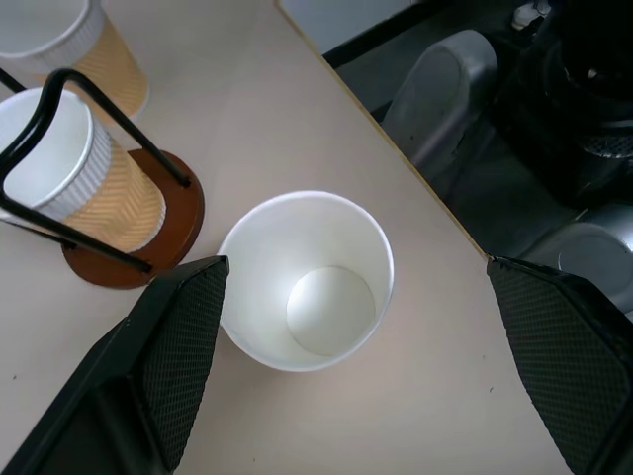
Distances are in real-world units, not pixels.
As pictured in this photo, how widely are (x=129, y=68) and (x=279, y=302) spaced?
0.207m

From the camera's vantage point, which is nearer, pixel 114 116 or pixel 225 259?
pixel 225 259

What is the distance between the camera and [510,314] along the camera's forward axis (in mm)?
94

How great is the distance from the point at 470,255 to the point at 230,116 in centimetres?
19.9

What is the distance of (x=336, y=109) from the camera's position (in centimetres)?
28.6

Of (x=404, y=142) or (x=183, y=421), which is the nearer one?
(x=183, y=421)

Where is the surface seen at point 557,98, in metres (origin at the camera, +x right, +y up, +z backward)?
(0.208, 0.122, -0.333)

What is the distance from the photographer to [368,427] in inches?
8.54

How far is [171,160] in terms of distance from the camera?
258 millimetres

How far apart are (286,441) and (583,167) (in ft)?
1.117

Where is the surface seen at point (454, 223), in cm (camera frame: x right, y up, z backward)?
(8.7, 1.0, -24.7)

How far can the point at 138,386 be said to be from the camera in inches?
2.37

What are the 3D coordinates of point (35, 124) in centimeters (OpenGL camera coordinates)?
(-11.0, 4.5, -15.1)

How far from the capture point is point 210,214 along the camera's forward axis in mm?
276

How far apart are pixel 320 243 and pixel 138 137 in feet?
0.401

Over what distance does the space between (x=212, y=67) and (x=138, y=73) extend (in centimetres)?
5.6

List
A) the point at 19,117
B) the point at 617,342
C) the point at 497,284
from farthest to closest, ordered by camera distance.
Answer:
the point at 19,117 → the point at 497,284 → the point at 617,342

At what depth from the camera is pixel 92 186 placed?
7.60 inches

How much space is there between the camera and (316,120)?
0.286 metres

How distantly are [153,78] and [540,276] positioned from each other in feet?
1.088

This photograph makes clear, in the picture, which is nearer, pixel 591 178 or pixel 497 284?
pixel 497 284

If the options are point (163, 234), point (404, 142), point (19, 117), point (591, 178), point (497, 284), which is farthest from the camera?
point (404, 142)

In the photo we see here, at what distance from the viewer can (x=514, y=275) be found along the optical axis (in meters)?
0.093
